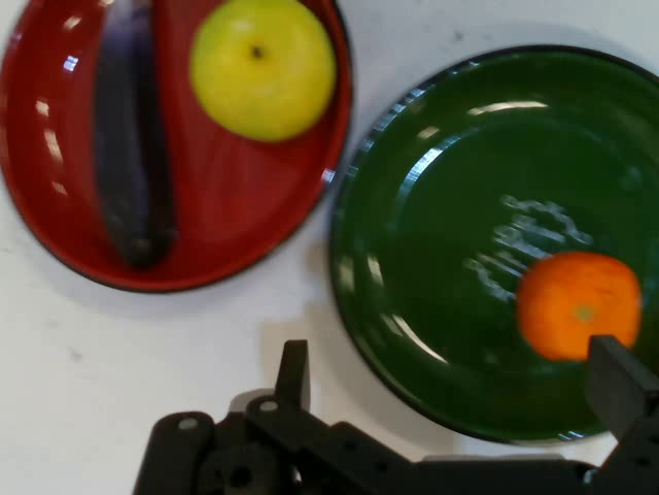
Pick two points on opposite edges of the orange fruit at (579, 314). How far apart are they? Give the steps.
True span ≈ 5.9 cm
Edges: (579, 252), (579, 360)
Span in pixels = 360 - 252 = 108 px
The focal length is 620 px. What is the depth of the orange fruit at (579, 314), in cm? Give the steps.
Depth = focal length · true span / span in pixels = 620 · 5.9 / 108 = 33.9 cm
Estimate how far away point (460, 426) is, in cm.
36.1
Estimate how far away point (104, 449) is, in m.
0.428
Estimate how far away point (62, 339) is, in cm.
44.0
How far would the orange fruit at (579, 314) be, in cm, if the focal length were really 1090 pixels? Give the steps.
Depth = focal length · true span / span in pixels = 1090 · 5.9 / 108 = 59.5 cm
